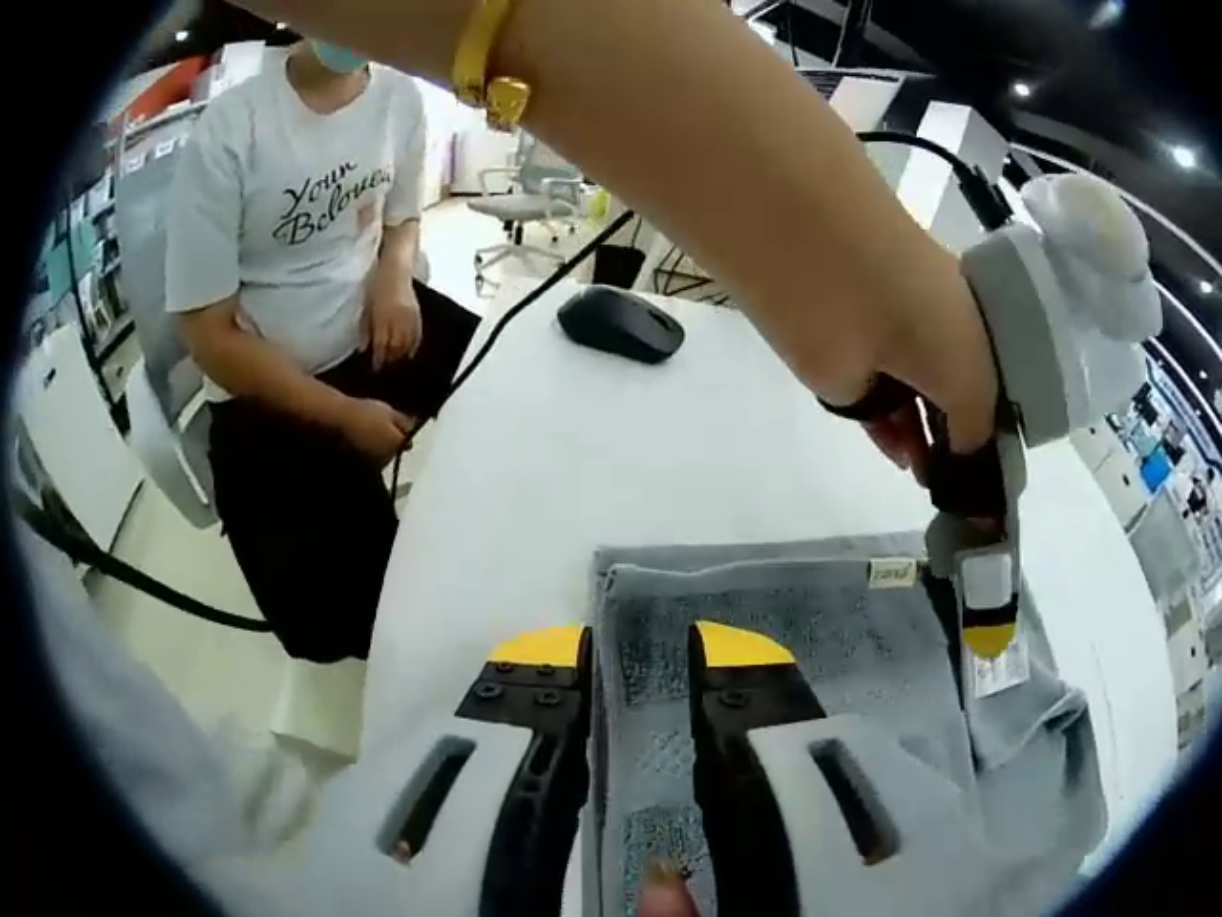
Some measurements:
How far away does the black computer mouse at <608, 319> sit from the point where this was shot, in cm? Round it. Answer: about 29 cm
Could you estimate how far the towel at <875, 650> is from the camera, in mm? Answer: about 153 mm
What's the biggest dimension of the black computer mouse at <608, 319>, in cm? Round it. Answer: about 10 cm
